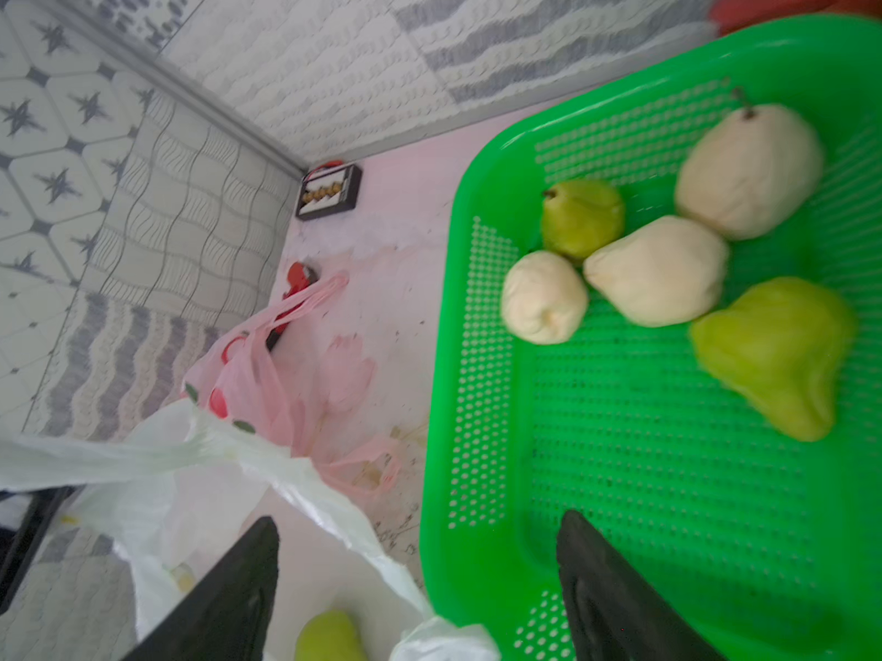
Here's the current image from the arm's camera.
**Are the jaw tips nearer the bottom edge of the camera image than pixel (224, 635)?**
no

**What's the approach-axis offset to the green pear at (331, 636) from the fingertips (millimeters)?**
137 mm

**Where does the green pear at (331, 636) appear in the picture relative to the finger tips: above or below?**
below

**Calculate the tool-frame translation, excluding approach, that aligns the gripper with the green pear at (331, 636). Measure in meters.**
left by 0.083 m, down by 0.338 m

